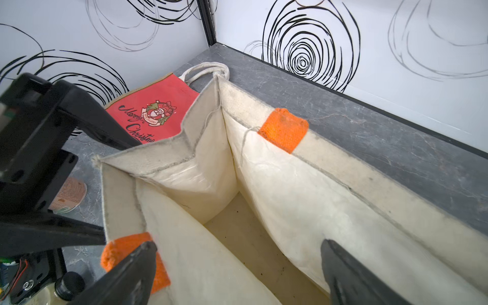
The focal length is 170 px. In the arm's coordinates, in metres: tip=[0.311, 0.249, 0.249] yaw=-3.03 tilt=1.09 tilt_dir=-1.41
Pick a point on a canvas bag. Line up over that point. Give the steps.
Canvas bag: at (316, 195)
Where the gripper would land: (254, 273)
Offset right in the image ≈ 0.067 m
Offset up in the image ≈ 0.051 m
Image right, in the arm's axes = (cos(yaw), sin(yaw)) = (cos(-3.03), sin(-3.03)) = (-0.994, -0.111)
Image up, in the arm's axes = (-sin(yaw), cos(yaw)) = (0.111, -0.994)
Move = offset right × image right + offset up × image up = 0.067 × (-0.994, -0.111) + 0.051 × (0.111, -0.994) = (-0.061, -0.058) m
New position = tip + move = (0.311, 0.249) + (-0.061, -0.058) = (0.250, 0.191) m
Distance to move = √((-0.061)² + (-0.058)²) = 0.084 m
Lined up before the move (within 0.02 m)? 0.084 ≥ 0.02, so no
